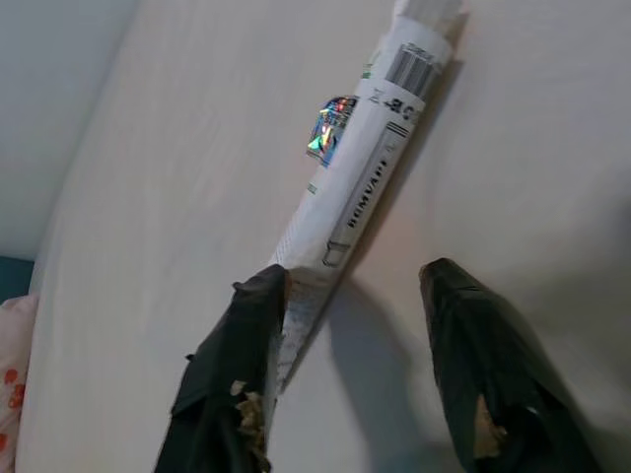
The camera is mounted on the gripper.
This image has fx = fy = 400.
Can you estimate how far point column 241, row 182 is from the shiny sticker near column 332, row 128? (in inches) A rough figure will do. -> 3 inches
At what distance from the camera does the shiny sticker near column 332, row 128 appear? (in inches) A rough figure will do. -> 5 inches
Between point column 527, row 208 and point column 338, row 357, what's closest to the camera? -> point column 527, row 208
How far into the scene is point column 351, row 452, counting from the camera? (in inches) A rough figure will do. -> 4 inches
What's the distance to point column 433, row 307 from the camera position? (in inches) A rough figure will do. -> 3 inches
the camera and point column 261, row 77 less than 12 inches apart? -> yes
